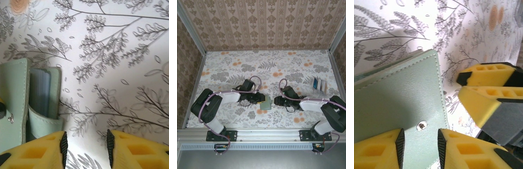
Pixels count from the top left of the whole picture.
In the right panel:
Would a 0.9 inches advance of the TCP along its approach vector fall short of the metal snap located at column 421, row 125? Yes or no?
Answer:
No
